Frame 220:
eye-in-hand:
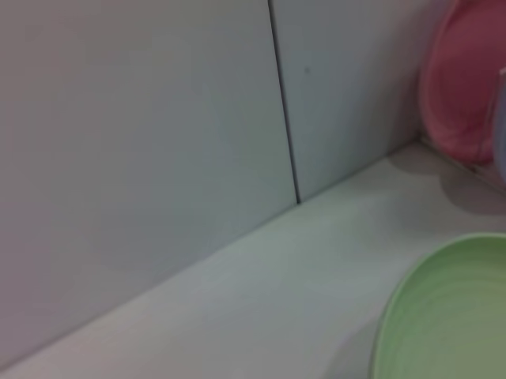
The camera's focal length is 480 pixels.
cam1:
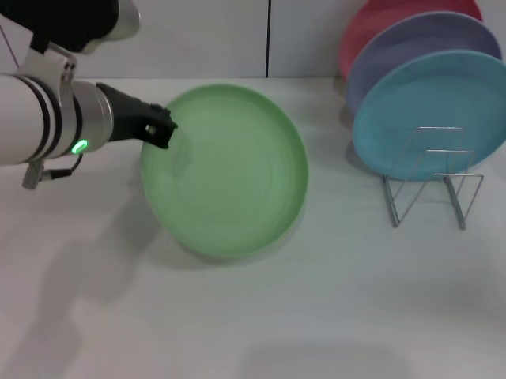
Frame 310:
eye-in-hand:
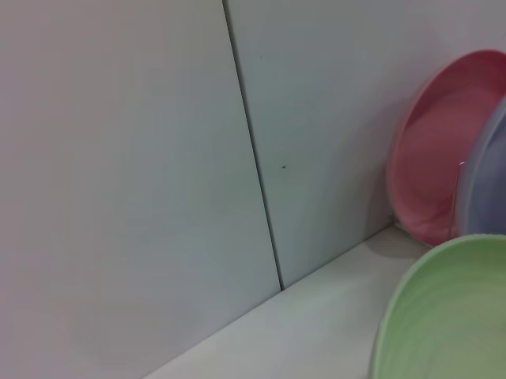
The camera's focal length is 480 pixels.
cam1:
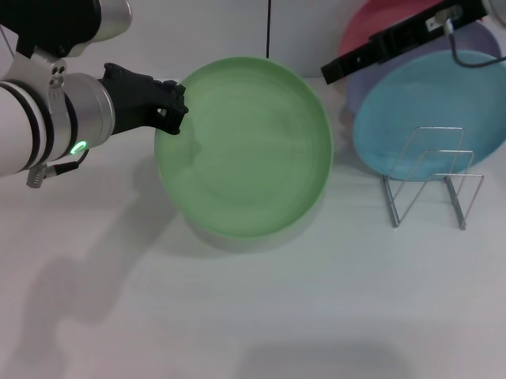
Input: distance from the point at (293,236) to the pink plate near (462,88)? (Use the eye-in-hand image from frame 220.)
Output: 22.1 centimeters
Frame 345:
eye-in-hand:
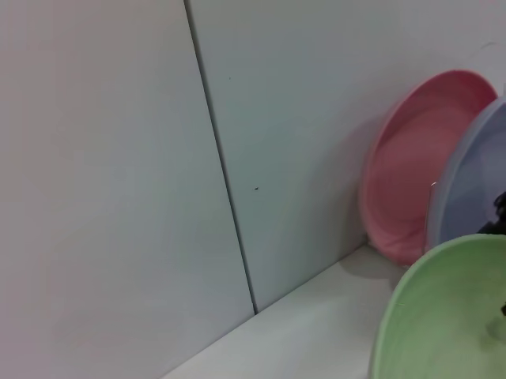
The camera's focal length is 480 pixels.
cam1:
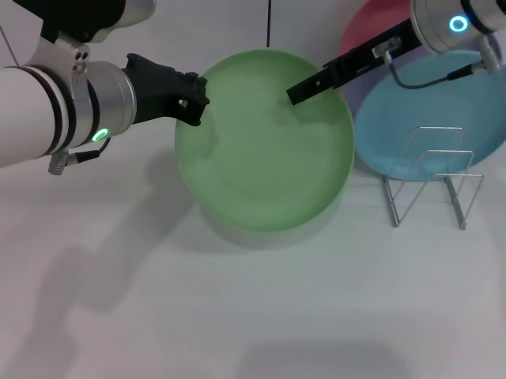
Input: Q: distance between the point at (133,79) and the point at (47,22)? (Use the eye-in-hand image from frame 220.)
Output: 6.4 centimeters
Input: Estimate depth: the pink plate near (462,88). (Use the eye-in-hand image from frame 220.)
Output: 47.6 centimeters
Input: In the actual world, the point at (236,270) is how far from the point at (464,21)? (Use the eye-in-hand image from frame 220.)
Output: 30.1 centimeters
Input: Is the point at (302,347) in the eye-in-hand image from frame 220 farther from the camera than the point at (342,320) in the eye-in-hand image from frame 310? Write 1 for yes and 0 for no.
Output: 0
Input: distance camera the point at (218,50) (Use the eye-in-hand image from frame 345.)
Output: 36.0 centimeters
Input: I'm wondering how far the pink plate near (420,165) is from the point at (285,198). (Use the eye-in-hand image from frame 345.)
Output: 15.7 centimeters
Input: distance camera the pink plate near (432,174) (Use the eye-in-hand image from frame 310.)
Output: 51.4 centimeters
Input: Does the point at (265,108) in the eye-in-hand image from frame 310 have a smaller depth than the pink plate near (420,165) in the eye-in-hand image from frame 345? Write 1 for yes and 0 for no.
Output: 1
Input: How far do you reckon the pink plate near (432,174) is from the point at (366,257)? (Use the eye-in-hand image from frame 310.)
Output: 11.2 centimeters
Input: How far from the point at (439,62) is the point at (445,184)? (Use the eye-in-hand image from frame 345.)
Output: 18.8 centimeters
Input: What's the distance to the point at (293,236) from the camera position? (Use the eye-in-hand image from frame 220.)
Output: 45.8 centimeters
